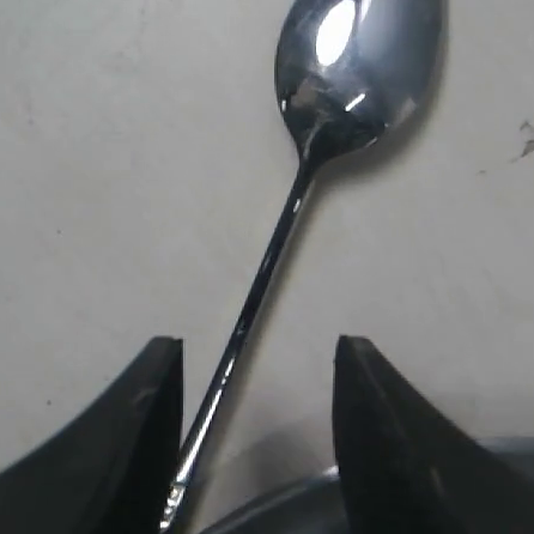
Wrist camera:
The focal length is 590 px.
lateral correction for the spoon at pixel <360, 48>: Right.
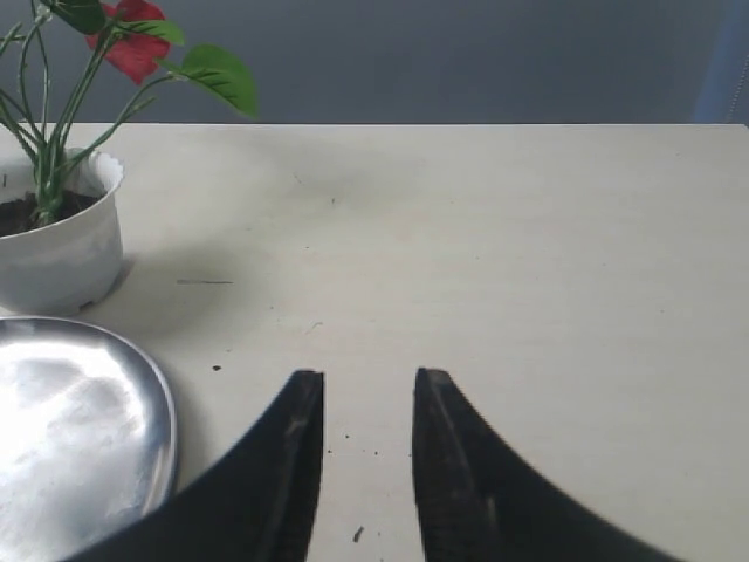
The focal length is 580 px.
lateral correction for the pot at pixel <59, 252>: Left.
